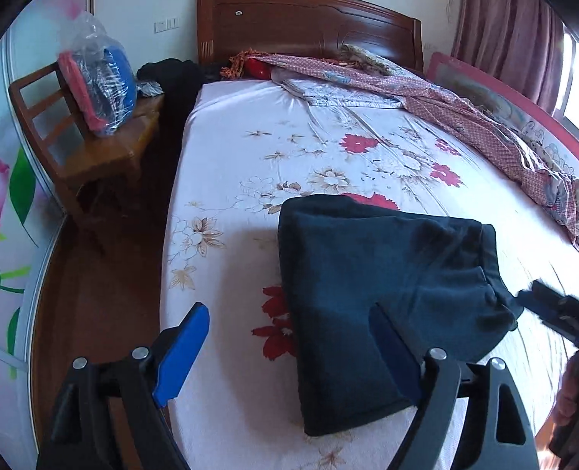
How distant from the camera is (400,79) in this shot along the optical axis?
87.7 cm

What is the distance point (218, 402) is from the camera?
17.1 centimetres

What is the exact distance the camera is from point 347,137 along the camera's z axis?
541 millimetres

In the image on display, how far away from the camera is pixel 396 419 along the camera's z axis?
0.162 metres

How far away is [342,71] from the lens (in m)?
0.905

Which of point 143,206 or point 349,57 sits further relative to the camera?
point 349,57

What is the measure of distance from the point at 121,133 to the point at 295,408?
963mm

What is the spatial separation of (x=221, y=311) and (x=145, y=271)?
783mm

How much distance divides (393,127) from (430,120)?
290 mm

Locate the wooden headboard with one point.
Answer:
[307, 26]

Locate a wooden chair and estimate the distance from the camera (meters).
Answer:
(96,149), 0.600 meters

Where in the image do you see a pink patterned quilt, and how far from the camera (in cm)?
(460, 110), 70.5 cm

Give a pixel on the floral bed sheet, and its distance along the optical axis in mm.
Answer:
(249, 179), 391 mm

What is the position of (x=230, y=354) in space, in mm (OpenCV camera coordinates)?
(-58, 117, 205)

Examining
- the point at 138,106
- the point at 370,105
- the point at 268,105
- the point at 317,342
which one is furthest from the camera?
the point at 138,106

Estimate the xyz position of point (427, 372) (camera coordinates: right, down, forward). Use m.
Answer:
(0.048, 0.046, 0.060)

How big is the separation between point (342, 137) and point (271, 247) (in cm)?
38.6

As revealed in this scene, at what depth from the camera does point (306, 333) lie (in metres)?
0.175

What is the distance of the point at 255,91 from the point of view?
2.559ft

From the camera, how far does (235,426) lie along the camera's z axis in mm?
157

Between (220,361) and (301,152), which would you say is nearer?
(220,361)
